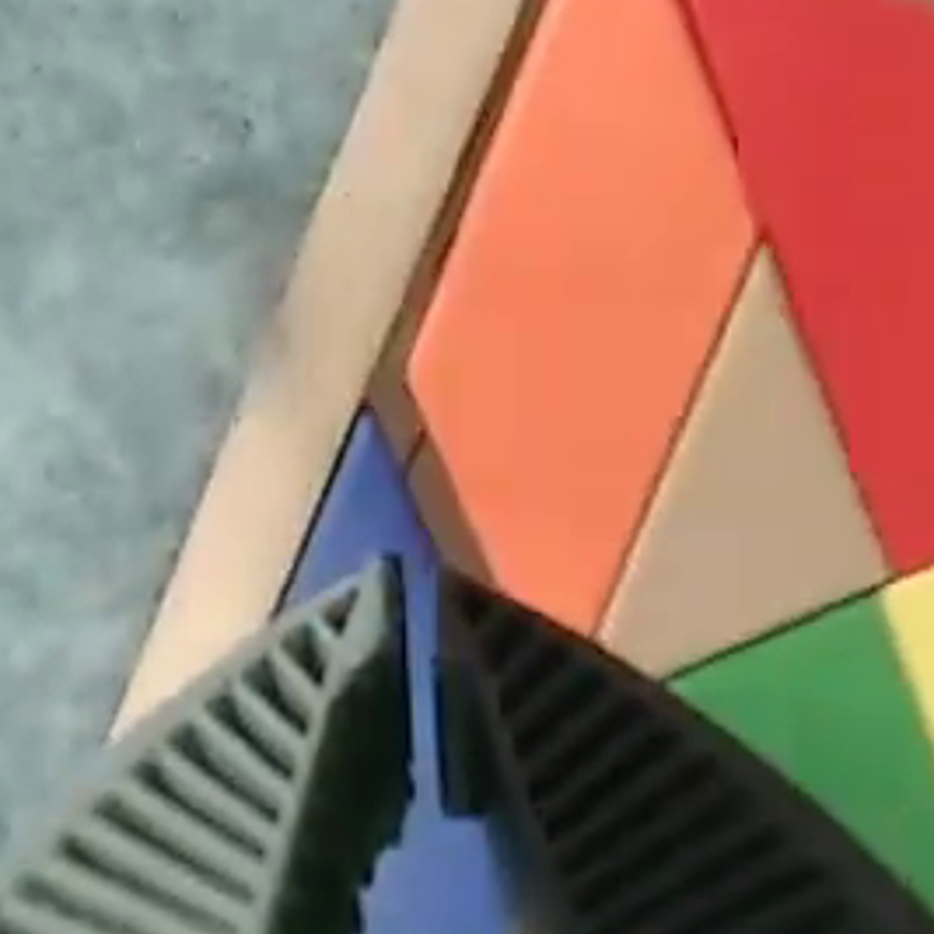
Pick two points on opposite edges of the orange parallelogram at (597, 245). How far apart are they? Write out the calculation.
Real size ≈ 2.7 cm
Opposite edges: (469, 193), (732, 301)
Apparent size = √((732 − 469)² + (301 − 193)²) = 284 px
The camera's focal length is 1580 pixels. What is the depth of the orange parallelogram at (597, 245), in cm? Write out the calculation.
Distance from the camera = focal length × real size / apparent size = 1580 × 2.7 / 284 = 15.0 cm
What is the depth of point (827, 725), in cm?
15.9
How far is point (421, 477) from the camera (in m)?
0.152
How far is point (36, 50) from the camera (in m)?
0.146
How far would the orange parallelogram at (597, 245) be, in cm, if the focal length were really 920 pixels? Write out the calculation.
Distance from the camera = focal length × real size / apparent size = 920 × 2.7 / 284 = 8.7 cm
